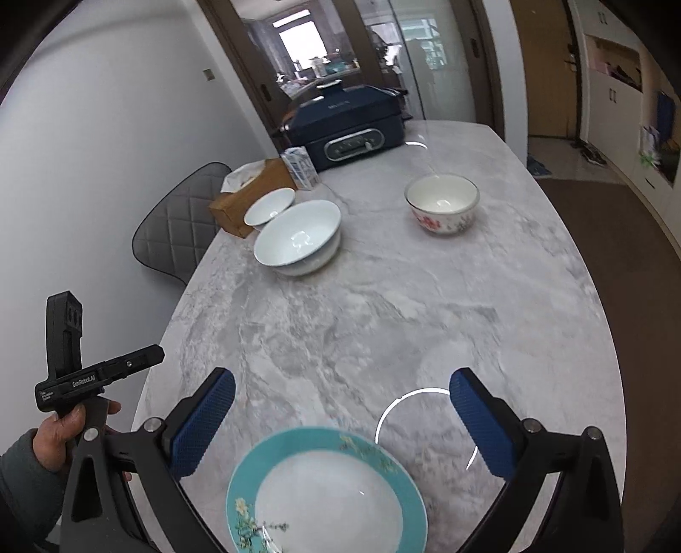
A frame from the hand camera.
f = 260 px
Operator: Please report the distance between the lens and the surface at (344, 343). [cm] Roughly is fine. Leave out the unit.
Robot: 33
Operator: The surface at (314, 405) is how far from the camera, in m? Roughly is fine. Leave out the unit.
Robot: 0.30
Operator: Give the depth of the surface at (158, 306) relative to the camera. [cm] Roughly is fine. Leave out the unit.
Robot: 87
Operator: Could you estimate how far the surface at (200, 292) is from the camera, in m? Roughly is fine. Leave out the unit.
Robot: 0.51
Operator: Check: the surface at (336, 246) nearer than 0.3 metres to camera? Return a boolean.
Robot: False
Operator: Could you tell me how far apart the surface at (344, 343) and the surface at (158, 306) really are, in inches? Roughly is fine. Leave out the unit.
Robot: 36
